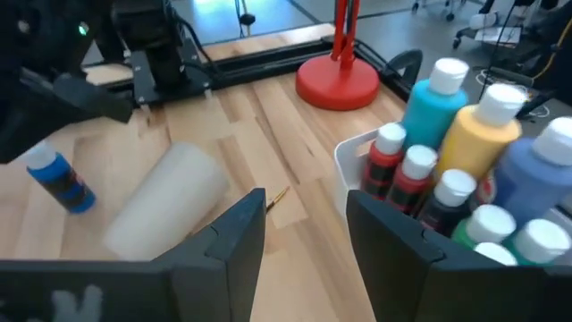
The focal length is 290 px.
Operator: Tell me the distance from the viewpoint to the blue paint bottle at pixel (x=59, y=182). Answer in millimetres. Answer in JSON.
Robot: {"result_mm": 311}
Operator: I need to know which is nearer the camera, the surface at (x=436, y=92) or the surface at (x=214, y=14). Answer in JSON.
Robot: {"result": "surface at (x=436, y=92)"}
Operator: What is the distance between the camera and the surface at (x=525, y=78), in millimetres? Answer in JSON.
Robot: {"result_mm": 1914}
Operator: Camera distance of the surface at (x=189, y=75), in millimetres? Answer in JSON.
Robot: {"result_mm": 510}
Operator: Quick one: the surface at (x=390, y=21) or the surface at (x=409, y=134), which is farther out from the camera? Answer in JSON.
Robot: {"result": "surface at (x=390, y=21)"}
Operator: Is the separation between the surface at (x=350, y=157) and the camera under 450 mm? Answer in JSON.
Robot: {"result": true}
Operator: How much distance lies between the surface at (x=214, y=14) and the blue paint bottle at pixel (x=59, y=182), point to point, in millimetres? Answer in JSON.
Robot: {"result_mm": 3136}
